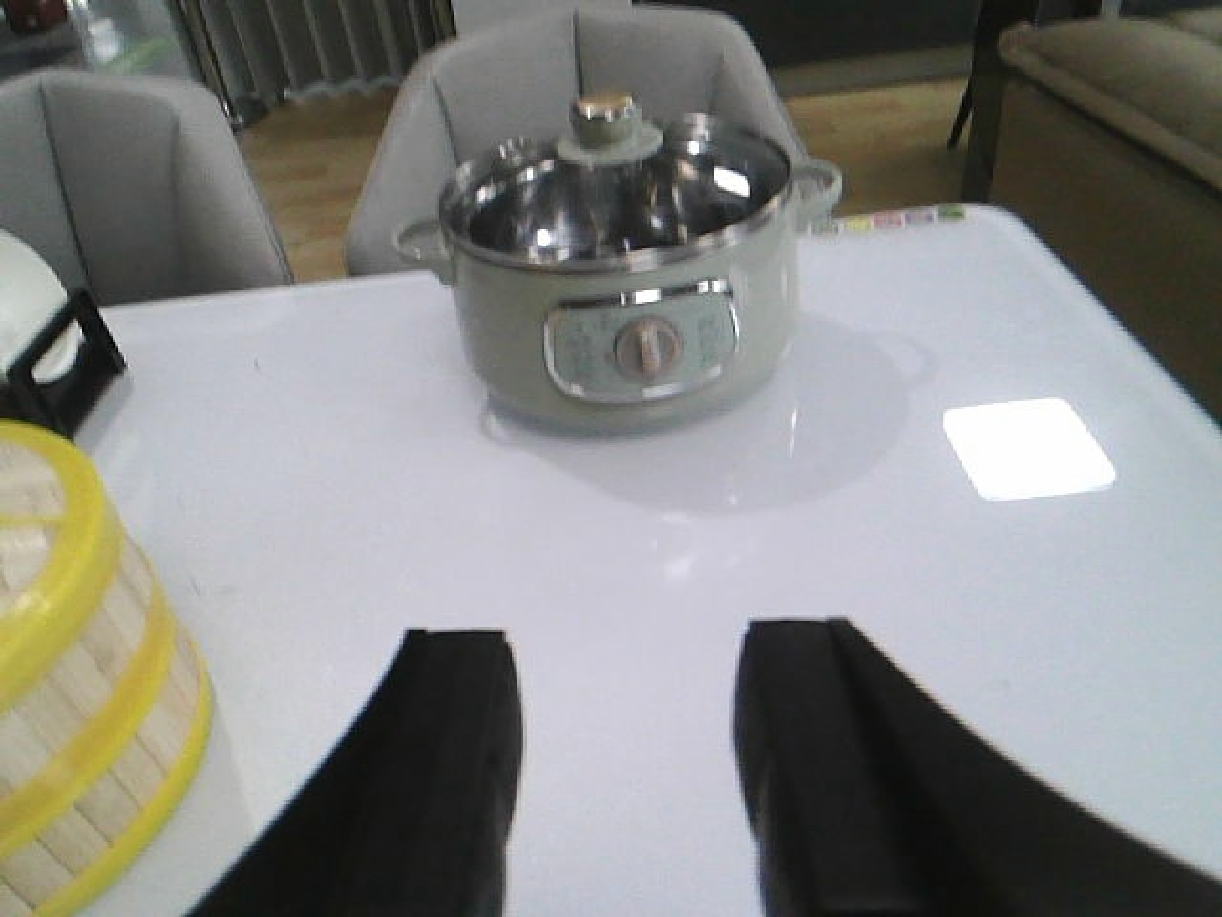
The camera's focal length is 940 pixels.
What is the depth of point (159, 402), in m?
0.731
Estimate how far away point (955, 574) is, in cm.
51.6
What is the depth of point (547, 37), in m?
0.917
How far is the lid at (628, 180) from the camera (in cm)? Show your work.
Physical span ≈ 23.4 cm
Opposite edges: (444, 189), (790, 173)
Apparent span = sqrt((790 - 444)^2 + (189 - 173)^2) = 346 px
Depth = focal length * physical span / apparent span = 940 * 23.4 / 346 = 63.6 cm
